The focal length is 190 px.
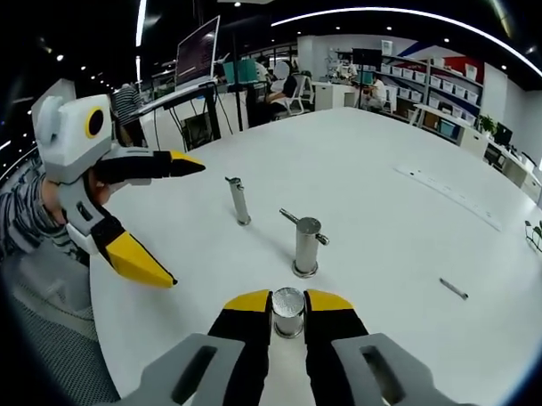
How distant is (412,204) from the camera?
242 mm

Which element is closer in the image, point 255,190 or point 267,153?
point 255,190

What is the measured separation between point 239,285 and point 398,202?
0.257 metres

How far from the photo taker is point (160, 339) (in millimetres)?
122

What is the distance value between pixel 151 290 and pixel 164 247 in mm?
64

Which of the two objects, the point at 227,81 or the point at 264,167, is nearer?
the point at 264,167

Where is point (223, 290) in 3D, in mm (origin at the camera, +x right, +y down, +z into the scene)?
(-47, 86, 168)

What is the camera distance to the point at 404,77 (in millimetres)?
2996

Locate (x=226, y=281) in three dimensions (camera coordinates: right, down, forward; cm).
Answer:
(-4.6, 7.9, 17.6)

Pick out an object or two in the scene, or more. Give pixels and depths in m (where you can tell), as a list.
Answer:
- metal pin [290,302]: 0.095 m
- loose cotter [453,288]
- ceiling light strip [382,9]

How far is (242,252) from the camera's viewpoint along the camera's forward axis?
8.09 inches

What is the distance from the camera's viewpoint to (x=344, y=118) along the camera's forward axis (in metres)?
0.651

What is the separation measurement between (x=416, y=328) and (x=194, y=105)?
2150 mm

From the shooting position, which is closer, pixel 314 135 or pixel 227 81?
pixel 314 135

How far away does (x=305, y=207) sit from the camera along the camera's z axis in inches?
10.15

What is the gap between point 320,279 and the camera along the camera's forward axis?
171mm

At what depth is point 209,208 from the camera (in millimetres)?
271

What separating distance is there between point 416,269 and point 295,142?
1.250 ft
